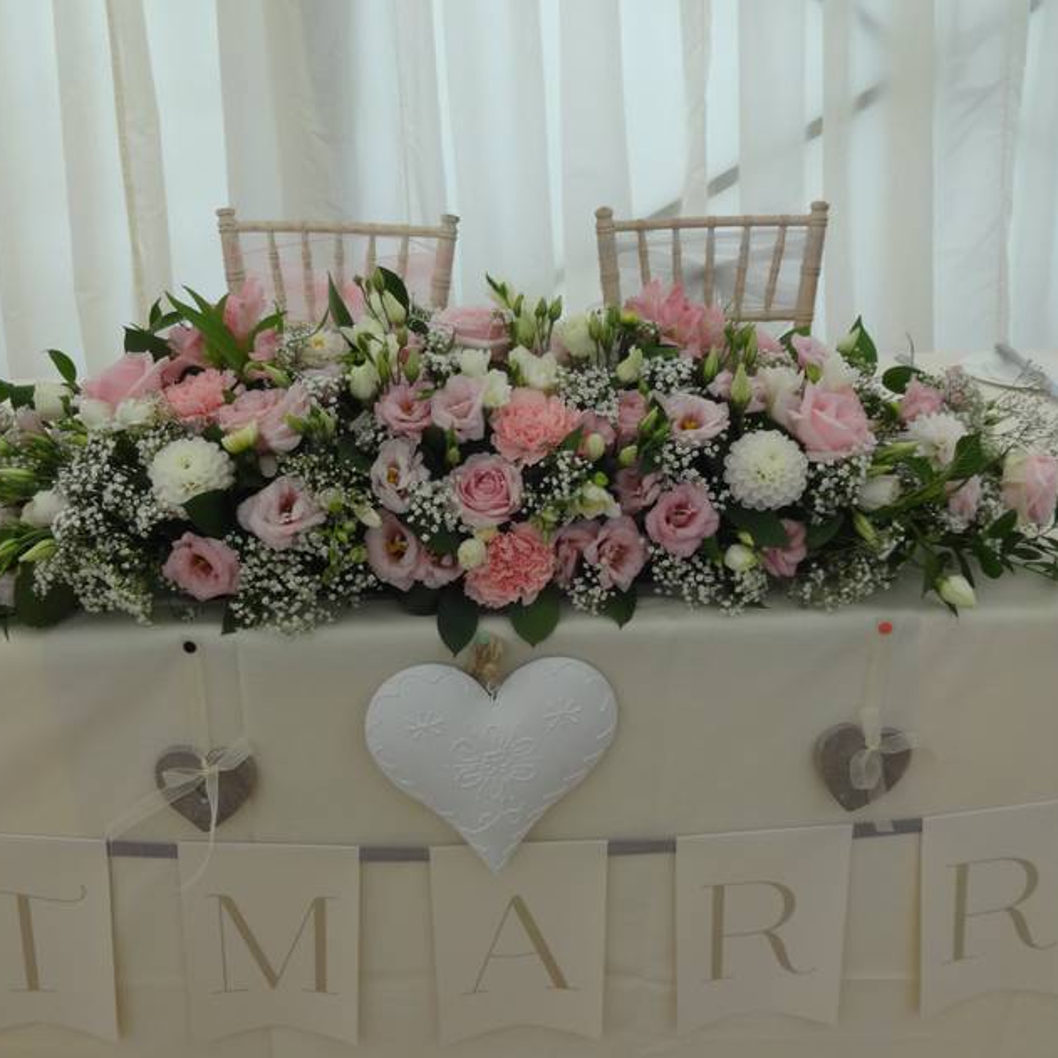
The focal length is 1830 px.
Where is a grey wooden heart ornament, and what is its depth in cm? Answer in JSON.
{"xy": [200, 793], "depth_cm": 156.9}
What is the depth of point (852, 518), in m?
1.55
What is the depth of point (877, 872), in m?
1.64
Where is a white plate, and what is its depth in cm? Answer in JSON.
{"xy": [1025, 379], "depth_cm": 227.3}
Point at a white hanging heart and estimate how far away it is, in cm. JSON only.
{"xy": [490, 743], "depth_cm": 152.3}
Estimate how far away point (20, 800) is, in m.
1.58
